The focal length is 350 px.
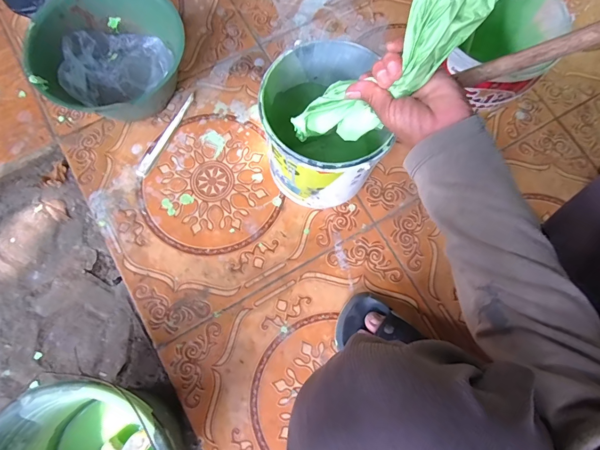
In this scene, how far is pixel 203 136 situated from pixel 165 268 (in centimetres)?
23.7

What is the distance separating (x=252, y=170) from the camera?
60.3cm

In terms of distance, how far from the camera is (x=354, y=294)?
55.5 cm

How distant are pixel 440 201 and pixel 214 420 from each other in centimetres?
44.8

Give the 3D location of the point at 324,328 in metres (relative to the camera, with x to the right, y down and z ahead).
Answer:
(0.039, 0.163, 0.546)

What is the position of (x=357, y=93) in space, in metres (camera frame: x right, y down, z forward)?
(0.061, -0.139, 0.367)

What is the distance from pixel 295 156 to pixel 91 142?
1.369ft

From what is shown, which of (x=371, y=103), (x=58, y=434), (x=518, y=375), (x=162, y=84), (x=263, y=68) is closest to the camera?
(x=518, y=375)

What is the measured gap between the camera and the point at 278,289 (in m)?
0.556

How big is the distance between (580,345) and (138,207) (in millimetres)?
591

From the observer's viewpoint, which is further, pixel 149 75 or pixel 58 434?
pixel 149 75

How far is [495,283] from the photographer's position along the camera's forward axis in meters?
0.276

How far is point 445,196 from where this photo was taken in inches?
12.33

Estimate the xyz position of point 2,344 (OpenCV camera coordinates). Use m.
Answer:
(-0.478, 0.193, 0.557)

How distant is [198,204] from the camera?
1.920 feet

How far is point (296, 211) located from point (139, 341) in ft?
1.085

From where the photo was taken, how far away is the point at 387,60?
1.123 ft

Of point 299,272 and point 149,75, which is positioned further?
point 149,75

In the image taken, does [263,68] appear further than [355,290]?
Yes

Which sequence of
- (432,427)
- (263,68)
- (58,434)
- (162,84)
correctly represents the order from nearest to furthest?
(432,427) → (58,434) → (162,84) → (263,68)

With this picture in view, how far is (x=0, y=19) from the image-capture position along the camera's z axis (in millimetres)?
661

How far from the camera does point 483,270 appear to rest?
284 mm

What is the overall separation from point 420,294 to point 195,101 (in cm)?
51.5
